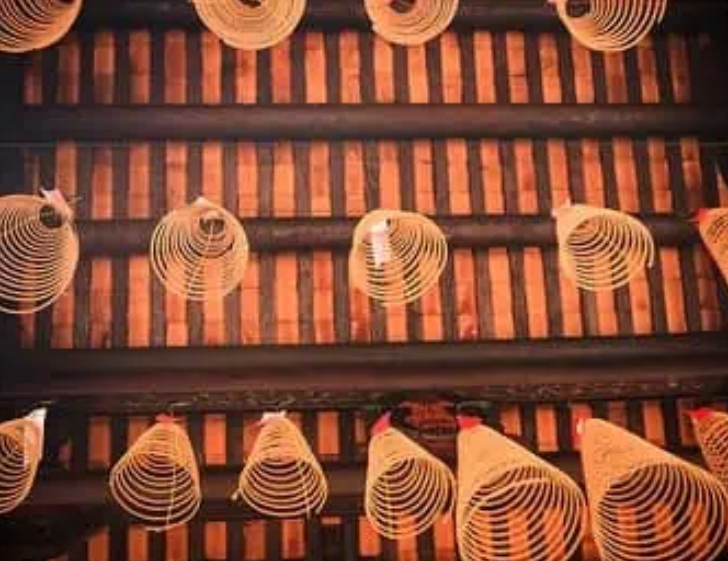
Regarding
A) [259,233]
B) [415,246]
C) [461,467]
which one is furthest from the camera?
[259,233]

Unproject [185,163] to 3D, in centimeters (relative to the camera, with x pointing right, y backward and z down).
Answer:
(-129, -596, -85)

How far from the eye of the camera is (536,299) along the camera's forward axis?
19.5 feet

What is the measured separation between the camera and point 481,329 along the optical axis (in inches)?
232

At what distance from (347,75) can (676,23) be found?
93.4 inches

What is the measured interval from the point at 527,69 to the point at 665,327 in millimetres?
2201

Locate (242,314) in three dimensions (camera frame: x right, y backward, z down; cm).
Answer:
(-87, -586, 24)

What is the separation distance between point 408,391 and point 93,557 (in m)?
2.67

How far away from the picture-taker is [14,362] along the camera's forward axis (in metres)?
5.67

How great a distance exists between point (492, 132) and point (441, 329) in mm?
1469

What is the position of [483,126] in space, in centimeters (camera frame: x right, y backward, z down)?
(86, -580, -111)

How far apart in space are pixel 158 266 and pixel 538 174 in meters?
2.93

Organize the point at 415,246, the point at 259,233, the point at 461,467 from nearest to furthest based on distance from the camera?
the point at 461,467
the point at 415,246
the point at 259,233

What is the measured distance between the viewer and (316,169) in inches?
236

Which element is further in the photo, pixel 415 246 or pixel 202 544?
pixel 202 544

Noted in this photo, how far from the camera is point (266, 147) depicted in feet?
19.7

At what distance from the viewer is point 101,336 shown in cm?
584

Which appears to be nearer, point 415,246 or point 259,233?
point 415,246

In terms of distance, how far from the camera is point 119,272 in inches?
232

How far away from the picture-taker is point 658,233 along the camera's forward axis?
19.3ft

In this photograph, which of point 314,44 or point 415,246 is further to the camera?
point 314,44

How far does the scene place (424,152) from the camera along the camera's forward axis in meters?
6.02

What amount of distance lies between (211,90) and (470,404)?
9.65ft
